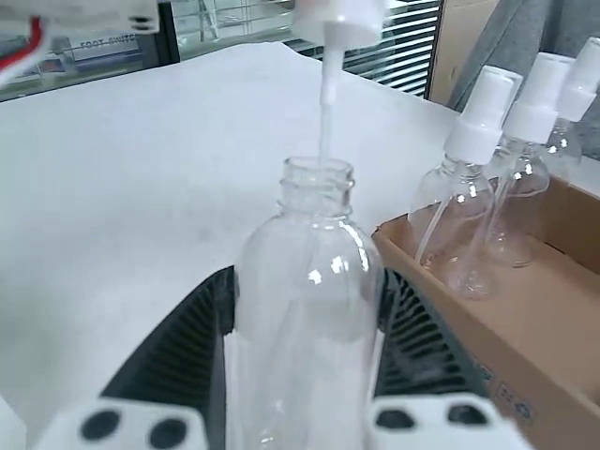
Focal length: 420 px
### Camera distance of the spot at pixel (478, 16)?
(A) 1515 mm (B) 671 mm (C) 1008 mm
C

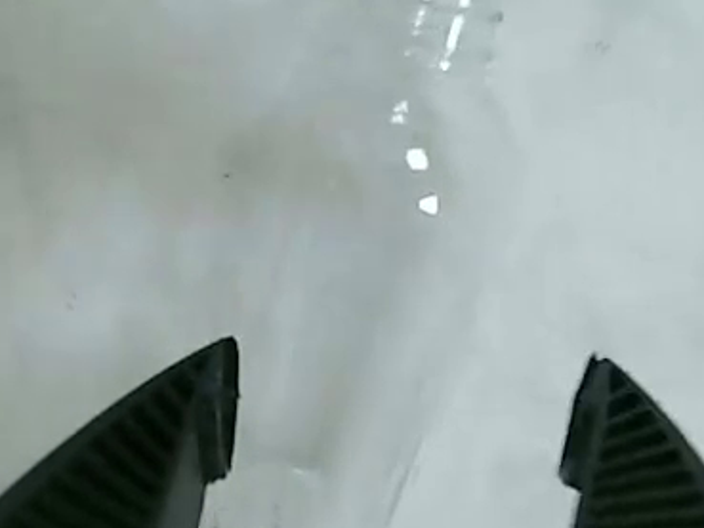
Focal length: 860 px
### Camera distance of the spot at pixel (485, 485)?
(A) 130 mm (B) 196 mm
B

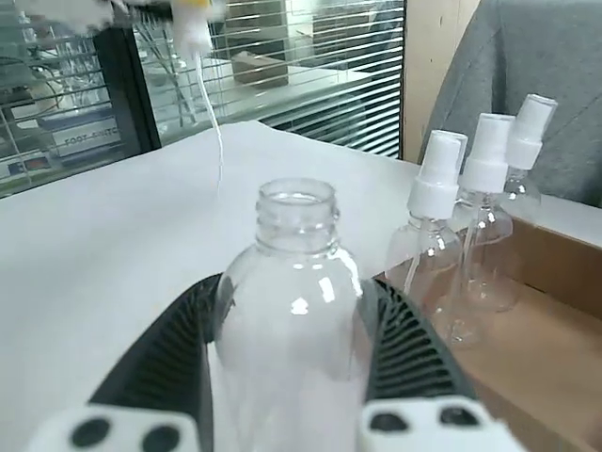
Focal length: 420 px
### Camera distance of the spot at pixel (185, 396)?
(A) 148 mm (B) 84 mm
B

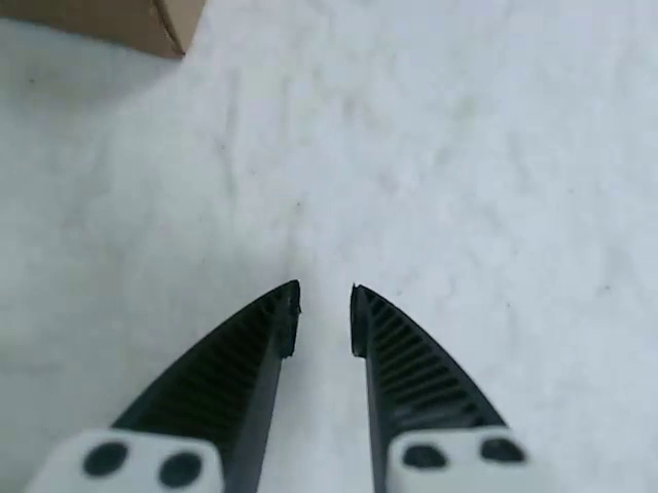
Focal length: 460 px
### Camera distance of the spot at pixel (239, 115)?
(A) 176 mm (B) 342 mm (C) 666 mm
A

